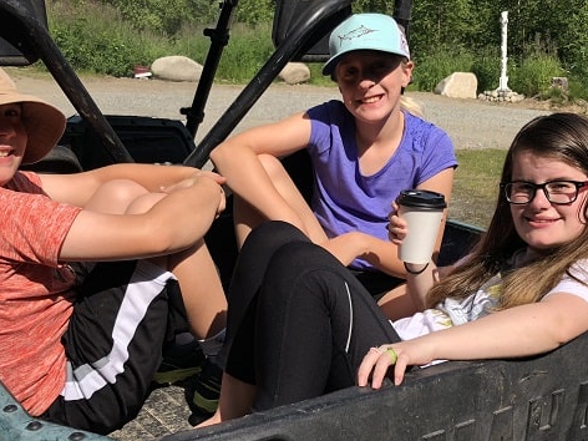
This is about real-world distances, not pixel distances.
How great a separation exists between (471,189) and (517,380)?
736 centimetres

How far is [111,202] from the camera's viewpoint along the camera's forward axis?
2.42 m

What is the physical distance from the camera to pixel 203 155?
310 centimetres

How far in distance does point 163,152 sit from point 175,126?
152 millimetres

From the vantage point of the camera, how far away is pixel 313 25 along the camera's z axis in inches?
115

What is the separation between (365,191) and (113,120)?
56.2 inches

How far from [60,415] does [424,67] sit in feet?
63.1

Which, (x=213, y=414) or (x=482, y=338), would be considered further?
(x=213, y=414)

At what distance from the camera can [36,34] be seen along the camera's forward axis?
98.3 inches

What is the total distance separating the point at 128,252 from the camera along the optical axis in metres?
2.02

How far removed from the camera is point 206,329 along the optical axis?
258 centimetres

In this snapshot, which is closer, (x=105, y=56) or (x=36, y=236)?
(x=36, y=236)

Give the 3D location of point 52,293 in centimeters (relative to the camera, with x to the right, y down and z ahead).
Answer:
(-60, 18, 217)

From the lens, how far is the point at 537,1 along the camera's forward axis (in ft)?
75.9

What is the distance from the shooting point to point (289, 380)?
1.88m

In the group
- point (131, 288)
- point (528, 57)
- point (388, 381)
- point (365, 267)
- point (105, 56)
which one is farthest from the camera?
point (528, 57)

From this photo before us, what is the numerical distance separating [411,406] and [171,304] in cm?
103

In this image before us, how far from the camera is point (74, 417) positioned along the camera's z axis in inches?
85.7

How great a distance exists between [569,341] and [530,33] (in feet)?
75.0

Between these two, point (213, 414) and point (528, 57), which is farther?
point (528, 57)

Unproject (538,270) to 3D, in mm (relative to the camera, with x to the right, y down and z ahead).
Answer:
(589, 122, 2094)

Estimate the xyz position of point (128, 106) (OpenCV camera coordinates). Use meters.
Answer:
(-2.51, -1.73, 13.43)

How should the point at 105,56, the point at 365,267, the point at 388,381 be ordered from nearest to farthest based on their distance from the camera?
the point at 388,381, the point at 365,267, the point at 105,56
